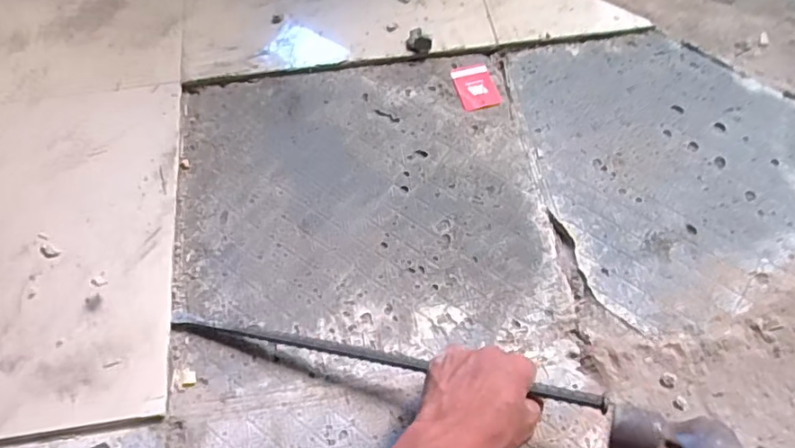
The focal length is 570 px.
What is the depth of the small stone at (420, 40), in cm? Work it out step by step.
Edge pixels: (405, 41), (432, 41)
Real size ≈ 3.4 cm
Apparent size = 432 - 405 = 27 px
Distance = focal length × real size / apparent size = 570 × 3.4 / 27 = 71.8 cm
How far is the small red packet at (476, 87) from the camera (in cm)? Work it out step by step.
Edge pixels: (469, 65), (486, 107)
Real size ≈ 5.6 cm
Apparent size = √((486 - 469)² + (107 - 65)²) = 45 px
Distance = focal length × real size / apparent size = 570 × 5.6 / 45 = 70.9 cm
